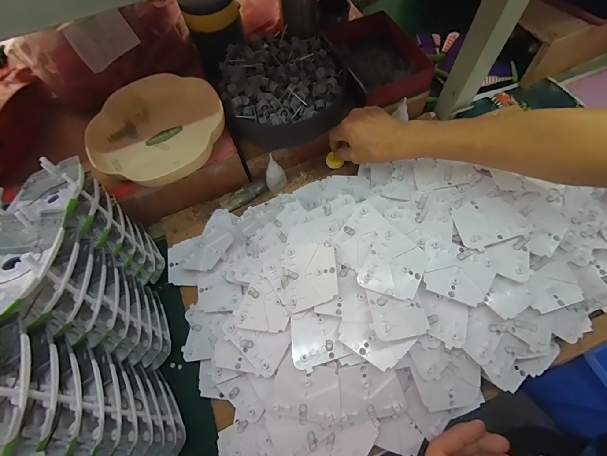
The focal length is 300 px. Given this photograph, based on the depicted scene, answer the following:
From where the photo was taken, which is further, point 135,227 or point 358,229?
point 135,227

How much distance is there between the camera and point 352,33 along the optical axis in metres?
0.560

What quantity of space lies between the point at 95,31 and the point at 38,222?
1.094 ft

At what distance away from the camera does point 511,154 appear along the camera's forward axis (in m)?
0.329

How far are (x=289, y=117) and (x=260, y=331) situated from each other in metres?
0.320

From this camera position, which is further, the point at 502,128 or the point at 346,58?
the point at 346,58

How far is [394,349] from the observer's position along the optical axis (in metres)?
0.325

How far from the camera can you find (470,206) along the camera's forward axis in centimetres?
38.5

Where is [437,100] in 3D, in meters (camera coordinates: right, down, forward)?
(0.253, -0.241, 0.570)

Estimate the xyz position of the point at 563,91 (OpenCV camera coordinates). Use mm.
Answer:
(507, -266, 589)

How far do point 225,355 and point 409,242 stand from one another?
263 millimetres

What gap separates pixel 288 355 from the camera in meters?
0.345

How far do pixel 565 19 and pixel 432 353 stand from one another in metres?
0.636

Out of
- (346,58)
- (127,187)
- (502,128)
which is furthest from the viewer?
(346,58)

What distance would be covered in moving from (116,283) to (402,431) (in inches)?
15.01

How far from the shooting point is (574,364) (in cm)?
48.4

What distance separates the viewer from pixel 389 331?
30.6cm

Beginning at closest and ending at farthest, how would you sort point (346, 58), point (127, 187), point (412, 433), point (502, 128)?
1. point (502, 128)
2. point (412, 433)
3. point (127, 187)
4. point (346, 58)

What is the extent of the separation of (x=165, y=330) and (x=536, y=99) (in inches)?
30.68

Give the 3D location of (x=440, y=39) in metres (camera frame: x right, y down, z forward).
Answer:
(0.299, -0.410, 0.658)

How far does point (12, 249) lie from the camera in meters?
0.279

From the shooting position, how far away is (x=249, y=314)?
368 mm

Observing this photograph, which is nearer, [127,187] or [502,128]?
[502,128]
